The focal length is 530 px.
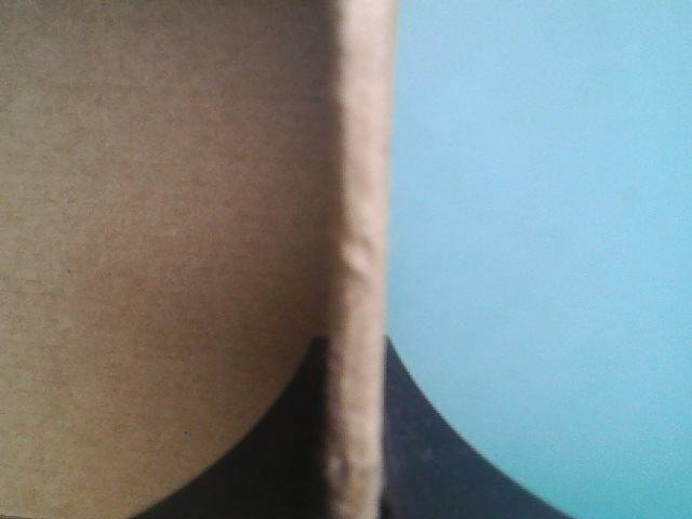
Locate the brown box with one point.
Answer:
[162, 215]

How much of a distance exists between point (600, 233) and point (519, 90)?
0.08 meters

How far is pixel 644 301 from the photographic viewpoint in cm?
26.3

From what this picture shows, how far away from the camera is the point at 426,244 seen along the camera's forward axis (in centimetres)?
25.3

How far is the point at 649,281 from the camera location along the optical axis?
10.37 inches

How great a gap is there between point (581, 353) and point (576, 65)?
0.454 feet

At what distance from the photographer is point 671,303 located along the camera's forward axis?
26.5 centimetres

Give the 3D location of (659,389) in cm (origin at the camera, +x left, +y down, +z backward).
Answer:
(-15.4, 7.6, -26.5)

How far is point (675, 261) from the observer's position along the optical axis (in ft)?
0.87

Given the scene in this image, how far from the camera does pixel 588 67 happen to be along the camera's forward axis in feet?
0.85

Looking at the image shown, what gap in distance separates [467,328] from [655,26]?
0.17 metres

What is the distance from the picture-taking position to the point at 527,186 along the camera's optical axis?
0.26 meters

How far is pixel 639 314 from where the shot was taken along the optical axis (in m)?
0.26

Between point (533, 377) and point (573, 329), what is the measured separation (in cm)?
3.1

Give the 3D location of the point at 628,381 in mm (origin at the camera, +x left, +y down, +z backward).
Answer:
(-139, 72, -263)
